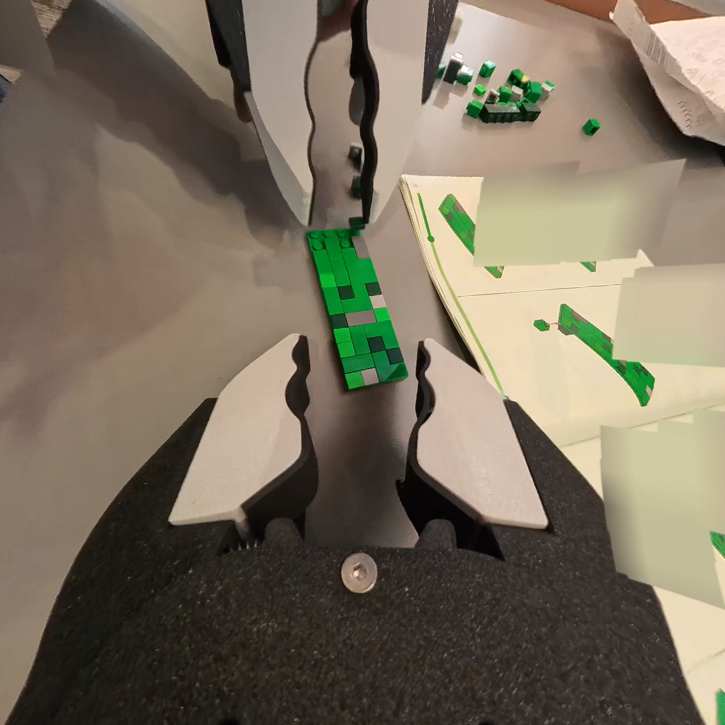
Is the point at (140, 31) nearer the camera than the point at (562, 414) is? Write 1 for yes and 0 for no.
Answer: 0
What's nearer the camera in this picture, the point at (405, 279) or the point at (706, 123)?
Answer: The point at (405, 279)
How much distance separates the camera from the point at (373, 376) in cm? A rough figure will do.
Answer: Around 15 cm
So how far away from us is the point at (150, 212) in this picture in cm? A rough figure will do.
Answer: Around 16 cm
Looking at this photo, what's the depth of the point at (711, 99) in cm? A rough figure will do.
Answer: Around 25 cm
I need the actual distance from the point at (562, 414) to the point at (706, 123), not the on-screen one. I need it in cm. A rough figure will do.
Answer: Around 34 cm
